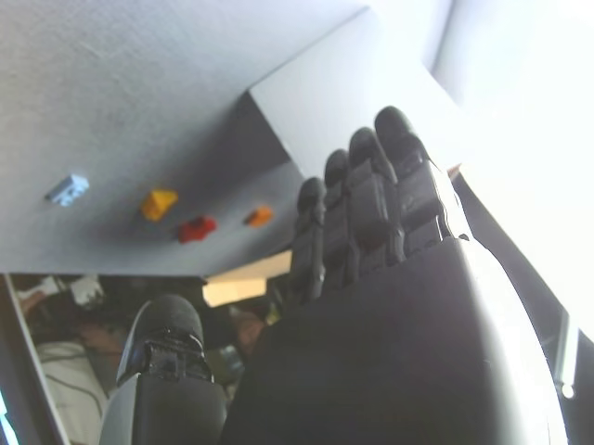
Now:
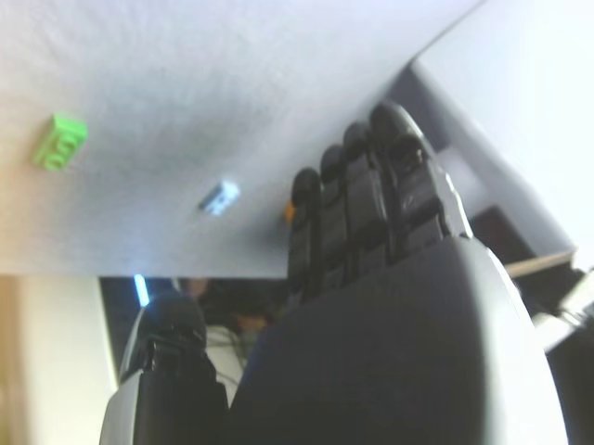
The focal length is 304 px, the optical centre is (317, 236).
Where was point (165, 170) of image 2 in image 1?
[9, 161]
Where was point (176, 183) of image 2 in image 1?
[21, 173]
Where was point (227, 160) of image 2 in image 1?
[77, 156]
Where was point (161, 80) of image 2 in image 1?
[12, 85]
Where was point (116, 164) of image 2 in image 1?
out of view
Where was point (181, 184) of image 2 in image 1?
[26, 174]
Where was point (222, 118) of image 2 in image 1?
[72, 119]
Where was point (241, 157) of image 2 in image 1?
[92, 153]
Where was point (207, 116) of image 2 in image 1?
[57, 117]
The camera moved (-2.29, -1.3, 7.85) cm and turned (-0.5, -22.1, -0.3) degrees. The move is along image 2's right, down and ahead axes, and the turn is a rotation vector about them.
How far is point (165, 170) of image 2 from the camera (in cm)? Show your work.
Same point in image 1: (9, 161)
Lens distortion: too large to triangulate
Estimated depth ≈ 22.5 cm
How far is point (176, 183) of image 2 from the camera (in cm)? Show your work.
Same point in image 1: (21, 173)
Lens distortion: too large to triangulate
Estimated depth ≈ 24.2 cm
